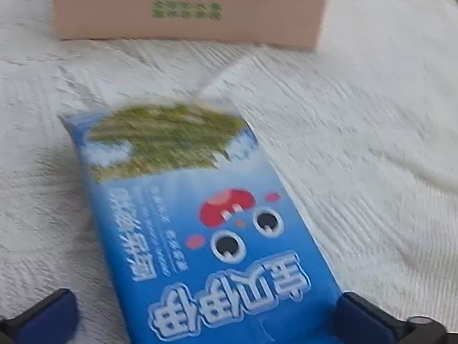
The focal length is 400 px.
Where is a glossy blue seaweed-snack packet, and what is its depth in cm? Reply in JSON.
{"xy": [227, 290], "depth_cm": 12.9}
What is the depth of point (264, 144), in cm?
18.1
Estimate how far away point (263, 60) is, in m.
0.23
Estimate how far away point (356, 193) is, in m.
0.17
